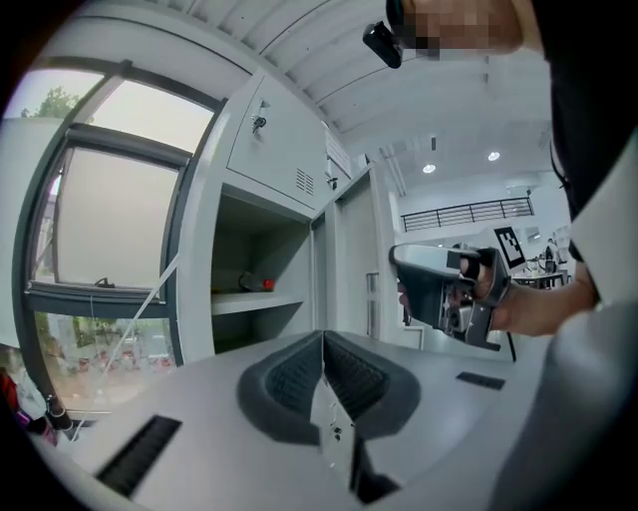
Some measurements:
| point (233, 236) z distance from camera | 58 cm. |
| the door at pixel (349, 258) depth value | 24 cm. |
| point (309, 307) depth (from camera) | 41 cm. |
| distance from camera to point (280, 288) | 50 cm. |
| closer to camera (point (385, 136) vs point (242, 193)) | Point (242, 193). |
| camera-to-point (418, 312) distance | 18 cm. |
| estimated depth of point (405, 189) | 553 cm. |
| measured distance the door at pixel (349, 258) to point (280, 288) | 34 cm. |
